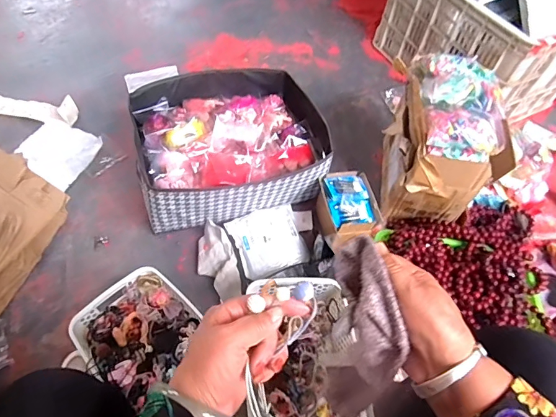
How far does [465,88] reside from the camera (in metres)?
0.825

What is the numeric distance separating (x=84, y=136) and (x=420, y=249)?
88.7 centimetres

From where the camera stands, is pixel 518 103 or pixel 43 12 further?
pixel 43 12

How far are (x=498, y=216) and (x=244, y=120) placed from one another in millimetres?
630

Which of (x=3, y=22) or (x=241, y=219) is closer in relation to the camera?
(x=241, y=219)

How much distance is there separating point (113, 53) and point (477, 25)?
1.086m

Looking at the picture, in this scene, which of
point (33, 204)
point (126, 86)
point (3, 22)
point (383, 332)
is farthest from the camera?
point (3, 22)

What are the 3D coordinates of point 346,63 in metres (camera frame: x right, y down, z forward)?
(0.220, -0.471, 1.363)

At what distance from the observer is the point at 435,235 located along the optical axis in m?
0.888

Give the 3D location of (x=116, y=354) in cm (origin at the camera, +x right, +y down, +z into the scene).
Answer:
(-27.9, 25.0, 69.2)

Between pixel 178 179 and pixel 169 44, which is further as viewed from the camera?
pixel 169 44

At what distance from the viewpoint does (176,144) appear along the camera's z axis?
92.4 cm

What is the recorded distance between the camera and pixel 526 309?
33.17 inches

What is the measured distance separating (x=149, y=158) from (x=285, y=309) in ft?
2.223

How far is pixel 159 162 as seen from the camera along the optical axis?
91.2cm

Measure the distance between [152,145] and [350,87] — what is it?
26.57 inches

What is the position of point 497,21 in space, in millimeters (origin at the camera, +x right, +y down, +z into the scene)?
(525, -449, 1033)

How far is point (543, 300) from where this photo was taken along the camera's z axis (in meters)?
0.893

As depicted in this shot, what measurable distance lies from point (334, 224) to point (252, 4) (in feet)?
3.488

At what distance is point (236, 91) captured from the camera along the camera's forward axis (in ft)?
3.483

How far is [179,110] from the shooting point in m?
0.995

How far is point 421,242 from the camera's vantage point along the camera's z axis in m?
0.870

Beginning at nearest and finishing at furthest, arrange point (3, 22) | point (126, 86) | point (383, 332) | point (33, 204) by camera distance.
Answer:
point (383, 332)
point (33, 204)
point (126, 86)
point (3, 22)
